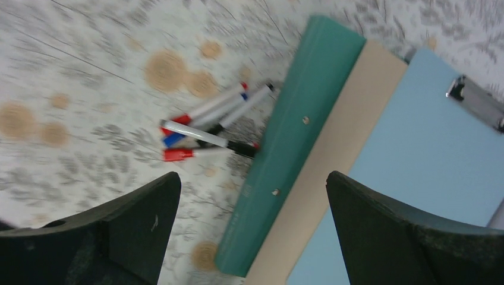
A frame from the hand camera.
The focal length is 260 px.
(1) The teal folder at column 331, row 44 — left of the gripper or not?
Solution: no
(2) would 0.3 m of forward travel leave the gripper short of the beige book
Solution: no
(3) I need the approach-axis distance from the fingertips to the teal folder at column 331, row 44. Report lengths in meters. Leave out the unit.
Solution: 0.179
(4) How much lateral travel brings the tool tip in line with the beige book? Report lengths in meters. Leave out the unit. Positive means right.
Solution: 0.133
